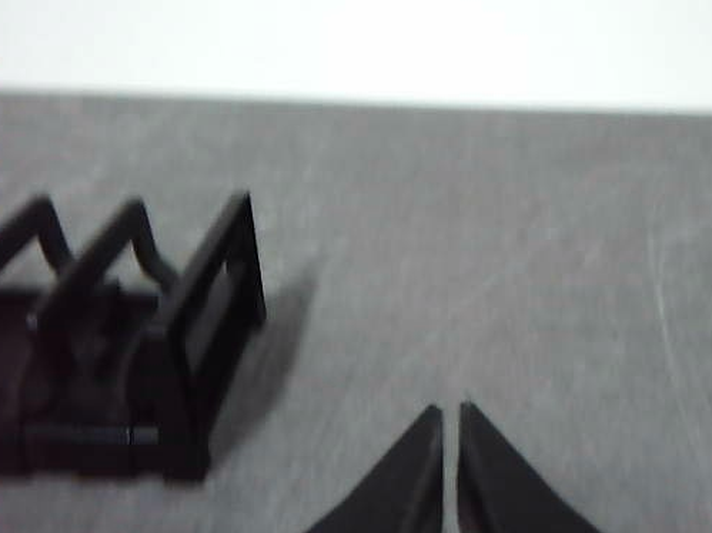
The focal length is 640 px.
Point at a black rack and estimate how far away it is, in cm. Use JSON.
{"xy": [104, 379], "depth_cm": 30.0}
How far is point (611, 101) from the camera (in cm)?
72.4
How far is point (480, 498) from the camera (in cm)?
8.9
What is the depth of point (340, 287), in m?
0.40
